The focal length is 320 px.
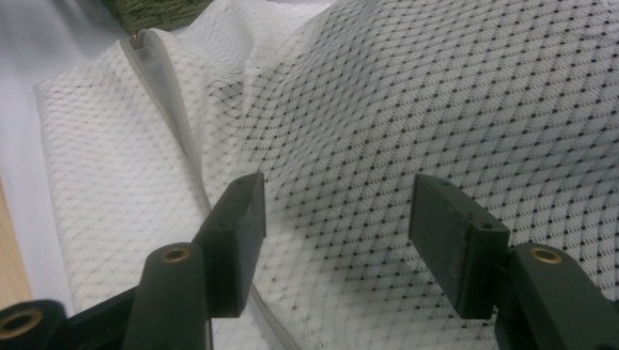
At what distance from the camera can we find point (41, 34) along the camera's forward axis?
27.7 centimetres

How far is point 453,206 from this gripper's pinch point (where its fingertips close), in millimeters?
42

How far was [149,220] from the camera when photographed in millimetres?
170

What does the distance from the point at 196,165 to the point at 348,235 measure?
10.2 cm

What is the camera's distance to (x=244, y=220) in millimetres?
80

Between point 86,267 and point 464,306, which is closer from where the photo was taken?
point 464,306

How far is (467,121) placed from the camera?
0.391 ft

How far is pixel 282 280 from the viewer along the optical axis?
0.481 ft

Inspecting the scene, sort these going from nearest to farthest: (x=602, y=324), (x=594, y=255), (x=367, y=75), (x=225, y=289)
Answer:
(x=602, y=324), (x=225, y=289), (x=594, y=255), (x=367, y=75)

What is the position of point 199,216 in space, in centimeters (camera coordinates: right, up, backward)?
(-5.9, -2.3, -17.2)

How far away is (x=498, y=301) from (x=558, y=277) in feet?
0.047

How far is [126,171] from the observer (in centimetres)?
18.6

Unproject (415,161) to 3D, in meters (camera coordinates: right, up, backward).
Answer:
(0.042, 0.005, -0.126)

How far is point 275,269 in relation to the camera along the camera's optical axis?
0.147 meters

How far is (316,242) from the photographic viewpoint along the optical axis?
144 millimetres

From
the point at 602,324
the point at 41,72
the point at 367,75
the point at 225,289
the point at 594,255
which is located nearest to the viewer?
the point at 602,324

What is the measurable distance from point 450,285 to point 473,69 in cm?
9.9

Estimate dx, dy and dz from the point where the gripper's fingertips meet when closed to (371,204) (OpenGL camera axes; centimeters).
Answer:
(1.6, -0.6, -1.5)

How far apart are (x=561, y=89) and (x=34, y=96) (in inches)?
12.65

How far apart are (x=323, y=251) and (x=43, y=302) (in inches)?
3.93

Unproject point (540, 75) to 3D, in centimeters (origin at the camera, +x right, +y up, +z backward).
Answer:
(9.2, 4.0, -12.5)

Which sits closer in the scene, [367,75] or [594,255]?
[594,255]

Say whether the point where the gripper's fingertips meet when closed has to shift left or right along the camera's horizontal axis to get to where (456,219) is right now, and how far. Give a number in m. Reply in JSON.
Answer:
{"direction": "right", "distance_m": 0.028}

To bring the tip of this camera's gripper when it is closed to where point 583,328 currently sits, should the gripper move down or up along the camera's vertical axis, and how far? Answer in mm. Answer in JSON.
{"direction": "down", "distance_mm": 18}

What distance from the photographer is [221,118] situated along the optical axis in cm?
19.5

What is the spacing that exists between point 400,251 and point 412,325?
0.088 feet
